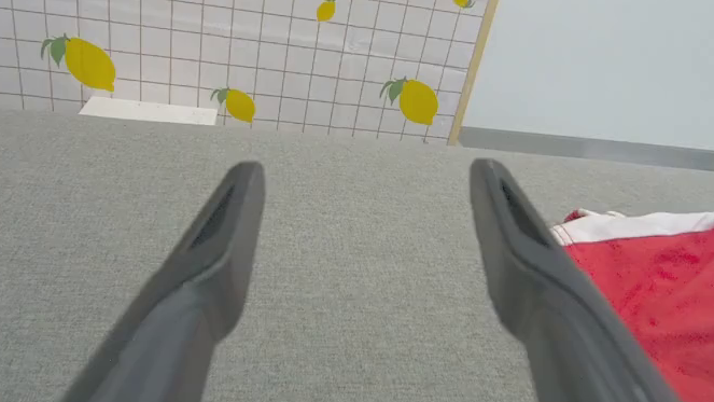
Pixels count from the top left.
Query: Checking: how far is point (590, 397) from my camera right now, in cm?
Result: 6.5 cm
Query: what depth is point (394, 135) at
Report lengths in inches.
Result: 39.1 in
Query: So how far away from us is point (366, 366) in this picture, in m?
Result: 0.258 m
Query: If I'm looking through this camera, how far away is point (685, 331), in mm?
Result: 272 mm
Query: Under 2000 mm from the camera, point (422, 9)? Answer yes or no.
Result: yes
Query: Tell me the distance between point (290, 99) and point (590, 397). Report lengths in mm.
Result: 914 mm
